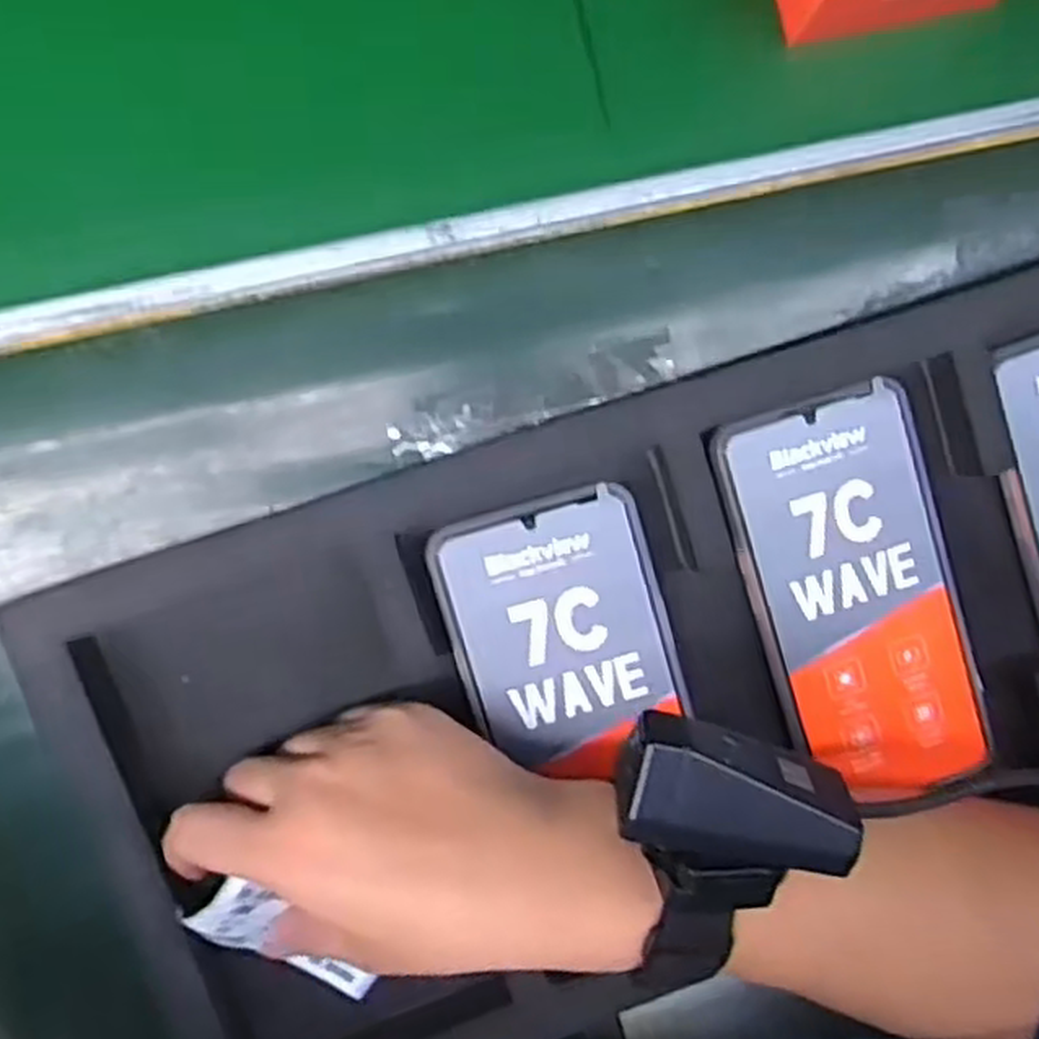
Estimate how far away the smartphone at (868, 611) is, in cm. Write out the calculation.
Edge pixels: (803, 405), (906, 796)
True size across the view ≈ 15.6 cm
Apparent size = √((906 - 803)² + (796 - 405)²) = 404 px
Focal length ≈ 940 px
Distance = focal length · true size / apparent size = 940 · 15.6 / 404 = 36.3 cm
